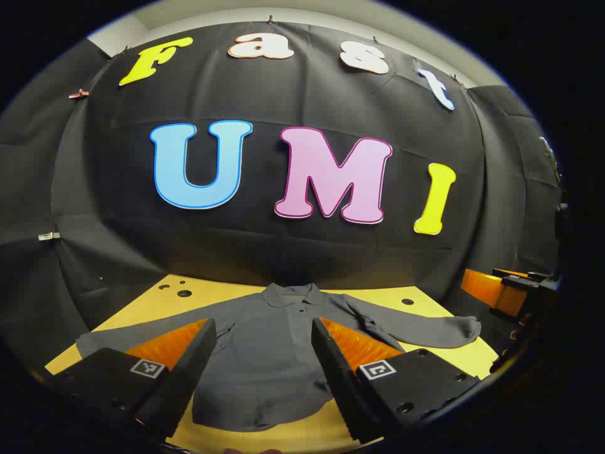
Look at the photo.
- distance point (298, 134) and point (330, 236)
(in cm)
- 36.2 cm
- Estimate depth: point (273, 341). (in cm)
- 41.5 cm
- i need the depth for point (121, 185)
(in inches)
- 19.0 in
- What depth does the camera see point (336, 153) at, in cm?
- 55.0 cm
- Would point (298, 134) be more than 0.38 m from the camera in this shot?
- yes
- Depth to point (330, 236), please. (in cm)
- 63.4 cm
